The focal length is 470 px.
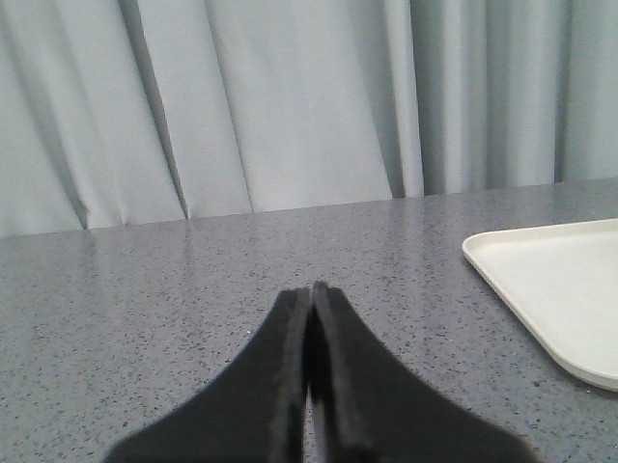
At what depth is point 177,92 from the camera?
58.4 centimetres

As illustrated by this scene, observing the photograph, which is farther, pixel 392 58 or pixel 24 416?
pixel 392 58

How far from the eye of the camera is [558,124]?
2.111 ft

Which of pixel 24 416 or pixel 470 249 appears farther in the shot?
pixel 470 249

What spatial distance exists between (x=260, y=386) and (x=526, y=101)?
2.081 feet

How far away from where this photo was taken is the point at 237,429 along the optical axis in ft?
0.20

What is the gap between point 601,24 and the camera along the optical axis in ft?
1.97

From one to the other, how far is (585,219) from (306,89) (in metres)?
0.34

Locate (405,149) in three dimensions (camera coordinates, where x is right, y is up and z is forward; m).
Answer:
(0.127, 0.080, 0.634)

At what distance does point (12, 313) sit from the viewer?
0.41 m

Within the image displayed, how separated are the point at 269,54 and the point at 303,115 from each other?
8.6 centimetres

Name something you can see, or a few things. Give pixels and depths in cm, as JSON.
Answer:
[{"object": "plate", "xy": [560, 288], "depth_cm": 34.8}]

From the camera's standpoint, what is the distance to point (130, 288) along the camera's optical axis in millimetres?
440

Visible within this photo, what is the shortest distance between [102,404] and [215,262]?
0.691 ft

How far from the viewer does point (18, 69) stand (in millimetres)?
595

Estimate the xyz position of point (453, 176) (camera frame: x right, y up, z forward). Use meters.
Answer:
(0.197, 0.047, 0.652)

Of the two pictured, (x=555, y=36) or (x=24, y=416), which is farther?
(x=555, y=36)

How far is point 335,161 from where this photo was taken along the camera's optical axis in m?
0.63
